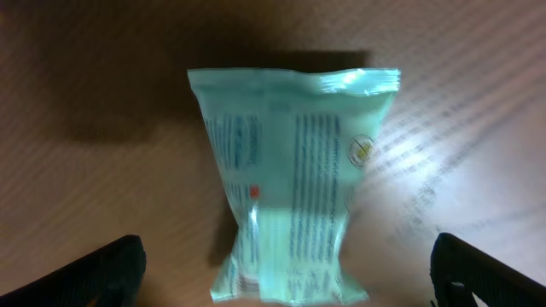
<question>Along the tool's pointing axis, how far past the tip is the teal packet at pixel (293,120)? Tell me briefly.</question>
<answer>31 mm forward.</answer>
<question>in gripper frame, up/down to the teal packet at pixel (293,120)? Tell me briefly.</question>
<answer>37 mm up relative to the gripper axis.</answer>
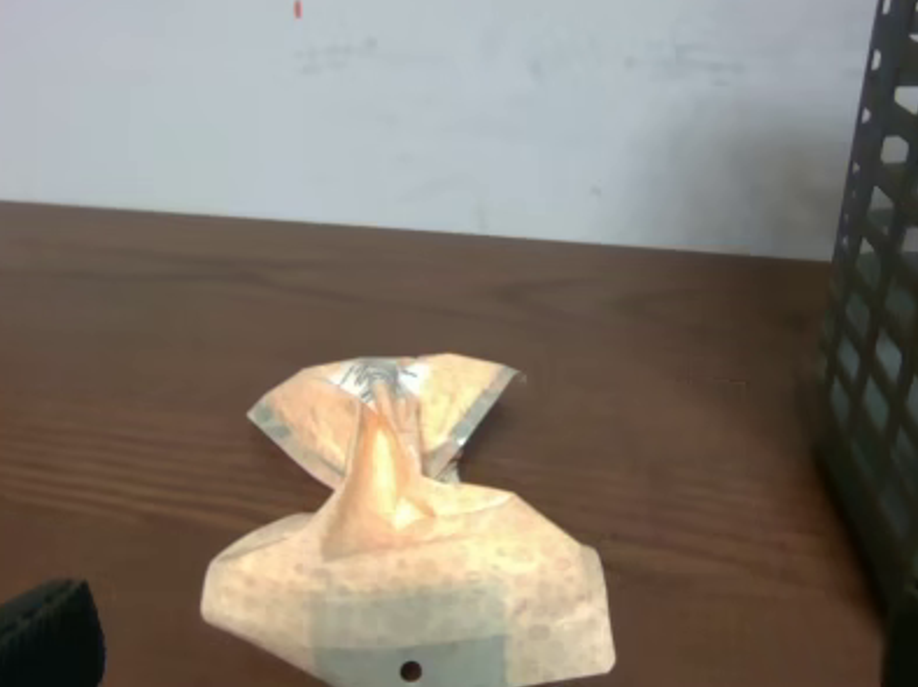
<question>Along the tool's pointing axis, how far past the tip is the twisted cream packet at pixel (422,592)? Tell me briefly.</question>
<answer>128 mm forward.</answer>
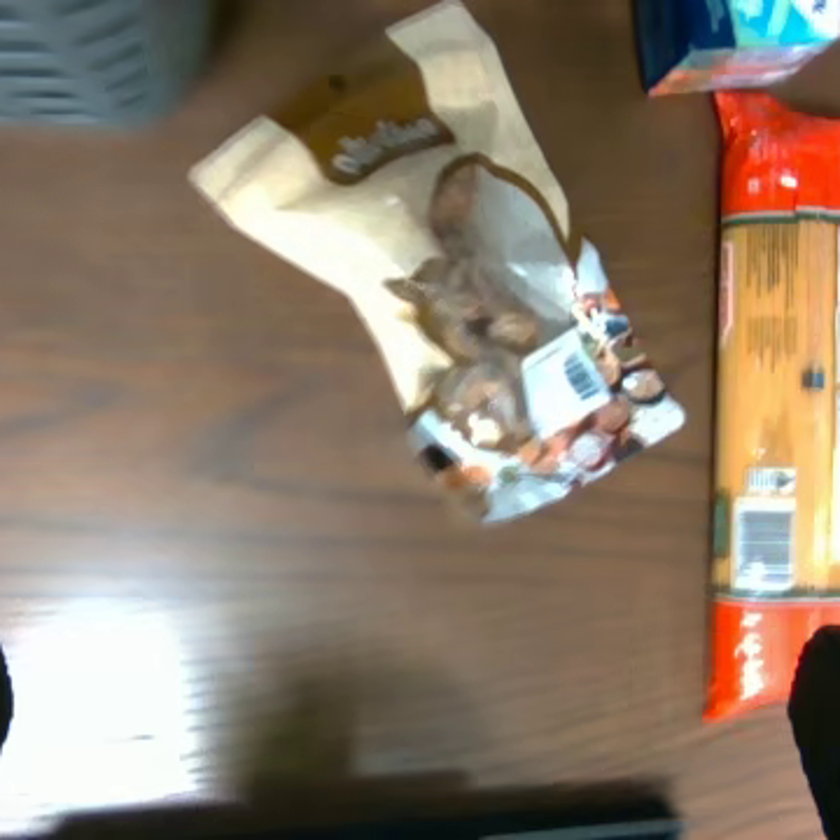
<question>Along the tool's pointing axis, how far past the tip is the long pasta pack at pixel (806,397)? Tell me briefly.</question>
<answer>256 mm forward.</answer>
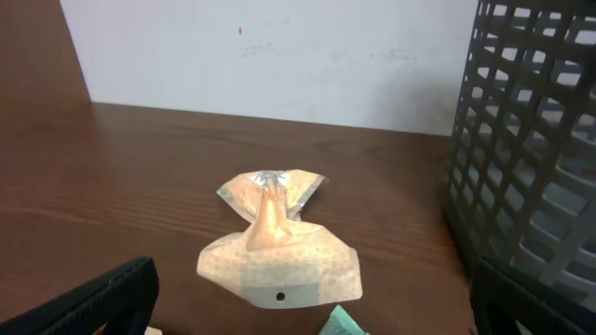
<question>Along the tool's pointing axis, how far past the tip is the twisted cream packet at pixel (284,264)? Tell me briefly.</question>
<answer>127 mm forward.</answer>
